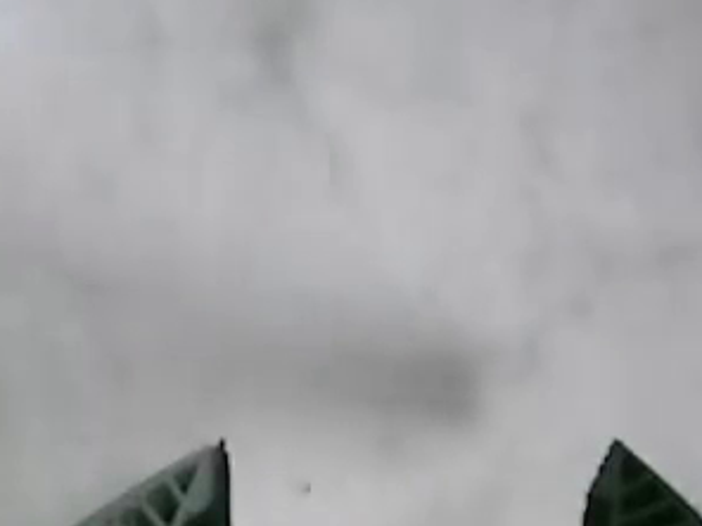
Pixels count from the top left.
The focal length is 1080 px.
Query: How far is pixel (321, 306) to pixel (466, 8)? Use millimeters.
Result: Straight line: 36 millimeters.
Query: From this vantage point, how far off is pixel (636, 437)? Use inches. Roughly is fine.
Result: 5 inches.
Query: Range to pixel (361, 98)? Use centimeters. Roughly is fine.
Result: Roughly 12 centimeters.
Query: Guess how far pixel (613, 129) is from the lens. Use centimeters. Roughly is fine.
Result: Depth: 12 centimeters.
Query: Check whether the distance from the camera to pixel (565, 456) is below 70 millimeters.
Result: No.
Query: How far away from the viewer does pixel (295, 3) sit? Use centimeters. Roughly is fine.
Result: 11 centimeters or so.
